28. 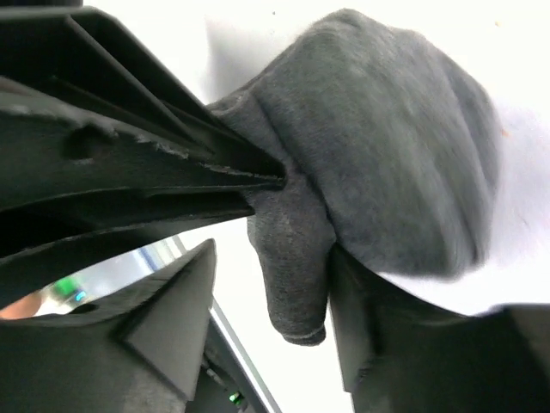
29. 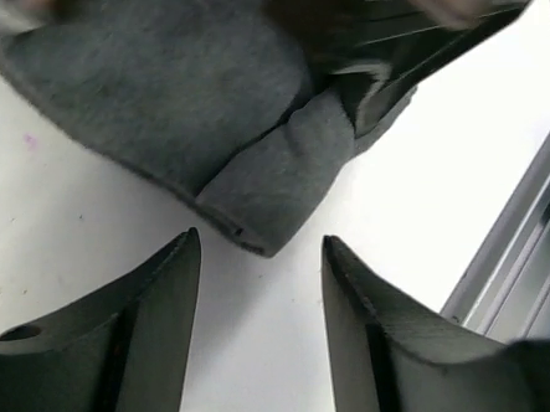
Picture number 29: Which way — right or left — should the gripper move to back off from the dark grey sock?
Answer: Right
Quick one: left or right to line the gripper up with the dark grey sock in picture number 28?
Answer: Right
